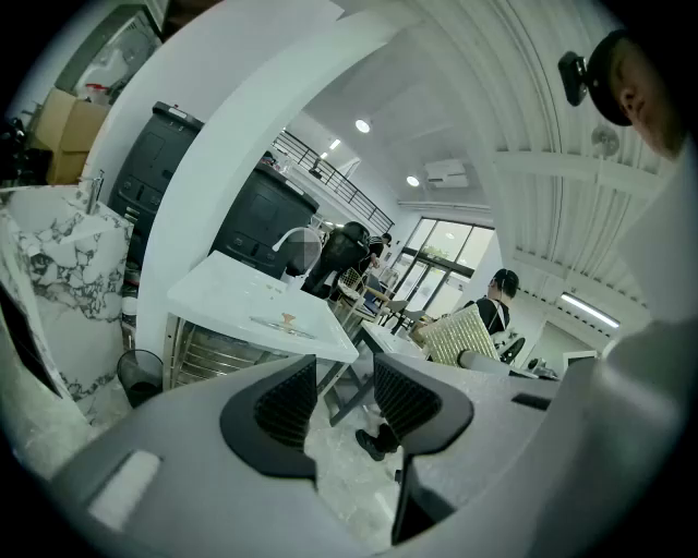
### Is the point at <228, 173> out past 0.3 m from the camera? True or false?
True.

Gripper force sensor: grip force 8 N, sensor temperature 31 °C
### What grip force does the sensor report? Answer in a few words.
8 N

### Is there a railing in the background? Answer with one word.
Yes

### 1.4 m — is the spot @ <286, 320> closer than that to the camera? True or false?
True.

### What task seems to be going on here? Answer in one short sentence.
Someone seems to be moving a gripper around near a white table, with no clear object being handled yet.

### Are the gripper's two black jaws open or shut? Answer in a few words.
They are open.

